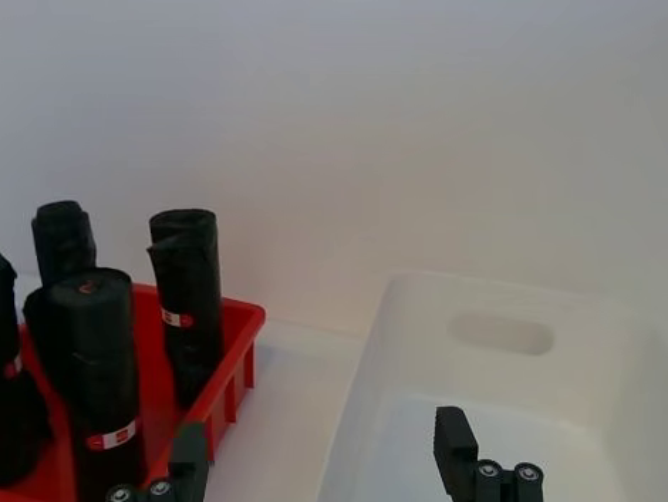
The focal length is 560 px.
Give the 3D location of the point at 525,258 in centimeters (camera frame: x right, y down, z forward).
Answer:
(16.9, 0.6, 50.4)

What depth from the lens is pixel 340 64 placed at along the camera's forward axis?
1.543 ft

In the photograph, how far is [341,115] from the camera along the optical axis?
48.8cm

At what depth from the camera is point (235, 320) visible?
46.7 centimetres

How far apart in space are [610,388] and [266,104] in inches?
14.24

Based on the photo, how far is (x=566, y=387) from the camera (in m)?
0.444

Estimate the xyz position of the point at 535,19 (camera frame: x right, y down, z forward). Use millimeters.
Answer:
(150, -174, 426)

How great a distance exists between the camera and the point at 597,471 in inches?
16.03

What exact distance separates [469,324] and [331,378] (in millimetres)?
131

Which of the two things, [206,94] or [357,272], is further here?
[357,272]

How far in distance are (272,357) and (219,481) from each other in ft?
0.500

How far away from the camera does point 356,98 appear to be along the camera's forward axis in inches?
18.87

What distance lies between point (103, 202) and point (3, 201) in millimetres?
129

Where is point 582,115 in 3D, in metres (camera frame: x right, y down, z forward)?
(0.194, -0.106, 0.447)

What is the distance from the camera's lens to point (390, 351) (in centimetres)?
44.7

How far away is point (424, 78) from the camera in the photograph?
0.461m

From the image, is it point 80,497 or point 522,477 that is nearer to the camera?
point 522,477

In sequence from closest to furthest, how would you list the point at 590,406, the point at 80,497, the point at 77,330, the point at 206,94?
1. the point at 77,330
2. the point at 80,497
3. the point at 590,406
4. the point at 206,94

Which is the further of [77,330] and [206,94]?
[206,94]

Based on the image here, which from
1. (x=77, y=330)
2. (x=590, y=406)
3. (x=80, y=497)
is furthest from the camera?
(x=590, y=406)

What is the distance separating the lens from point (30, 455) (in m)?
0.371

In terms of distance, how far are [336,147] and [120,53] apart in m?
0.218

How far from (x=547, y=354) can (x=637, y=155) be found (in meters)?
0.172
